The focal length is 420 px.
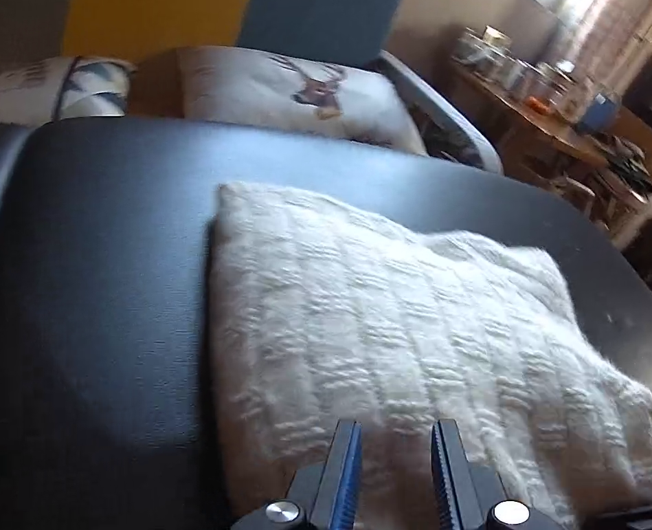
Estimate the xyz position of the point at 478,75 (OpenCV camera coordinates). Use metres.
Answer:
(0.483, -0.654, 1.256)

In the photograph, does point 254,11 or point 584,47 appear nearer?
point 254,11

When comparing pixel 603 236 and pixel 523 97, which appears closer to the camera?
pixel 603 236

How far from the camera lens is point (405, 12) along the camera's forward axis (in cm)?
121.7

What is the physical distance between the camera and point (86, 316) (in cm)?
22.9

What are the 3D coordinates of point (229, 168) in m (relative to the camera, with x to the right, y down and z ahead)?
(-0.092, -0.091, 0.383)

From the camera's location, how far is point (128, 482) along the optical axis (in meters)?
0.172

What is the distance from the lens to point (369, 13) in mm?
927

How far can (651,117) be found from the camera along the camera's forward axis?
72.53 inches

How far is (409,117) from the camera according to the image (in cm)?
92.5

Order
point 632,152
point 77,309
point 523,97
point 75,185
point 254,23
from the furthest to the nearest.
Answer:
point 632,152 > point 523,97 > point 254,23 > point 75,185 > point 77,309

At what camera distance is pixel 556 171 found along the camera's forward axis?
4.234 feet

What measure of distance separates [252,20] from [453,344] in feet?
2.961

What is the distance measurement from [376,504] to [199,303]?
0.173 metres

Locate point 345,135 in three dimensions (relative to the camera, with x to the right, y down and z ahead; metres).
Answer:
(0.032, -0.256, 0.805)

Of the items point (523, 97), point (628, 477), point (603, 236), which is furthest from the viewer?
point (523, 97)

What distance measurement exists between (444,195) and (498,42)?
3.885 feet

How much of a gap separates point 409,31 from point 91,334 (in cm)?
140.3

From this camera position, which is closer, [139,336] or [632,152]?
[139,336]

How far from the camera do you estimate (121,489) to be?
168 mm

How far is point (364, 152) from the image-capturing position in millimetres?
506

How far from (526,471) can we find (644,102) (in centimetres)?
258.9

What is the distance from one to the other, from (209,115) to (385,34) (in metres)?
0.557
